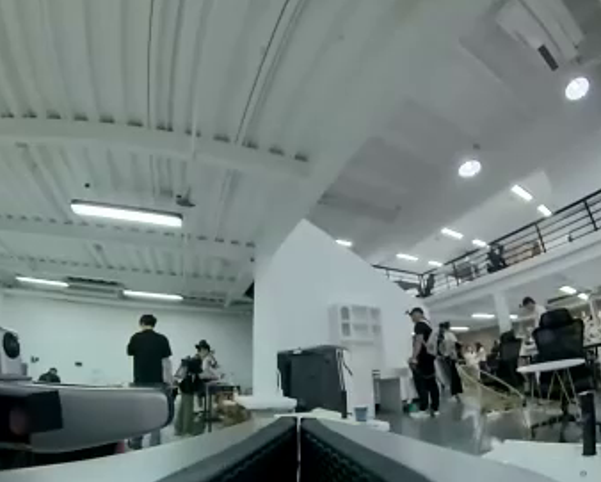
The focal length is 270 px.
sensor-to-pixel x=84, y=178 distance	2.42 metres
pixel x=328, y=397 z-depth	2.63 metres
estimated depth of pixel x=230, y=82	1.75 metres
